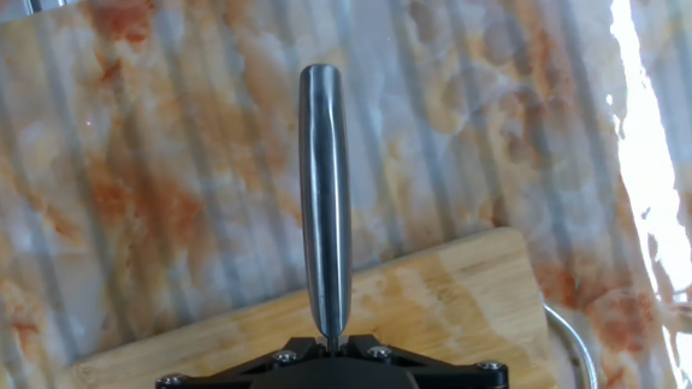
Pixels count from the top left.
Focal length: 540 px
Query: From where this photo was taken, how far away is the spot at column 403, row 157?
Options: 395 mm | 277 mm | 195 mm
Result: 395 mm
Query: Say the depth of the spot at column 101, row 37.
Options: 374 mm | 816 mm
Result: 374 mm
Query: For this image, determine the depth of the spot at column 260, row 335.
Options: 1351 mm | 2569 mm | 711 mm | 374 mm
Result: 374 mm
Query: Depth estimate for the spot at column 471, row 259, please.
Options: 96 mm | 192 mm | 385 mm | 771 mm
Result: 385 mm
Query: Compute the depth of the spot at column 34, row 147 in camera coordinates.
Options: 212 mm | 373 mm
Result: 373 mm
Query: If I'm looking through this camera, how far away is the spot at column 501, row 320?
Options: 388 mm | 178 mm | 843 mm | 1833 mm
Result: 388 mm
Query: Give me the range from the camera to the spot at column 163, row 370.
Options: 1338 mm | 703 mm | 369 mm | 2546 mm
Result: 369 mm
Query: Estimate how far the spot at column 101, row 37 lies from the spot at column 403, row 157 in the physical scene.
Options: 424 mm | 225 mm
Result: 225 mm
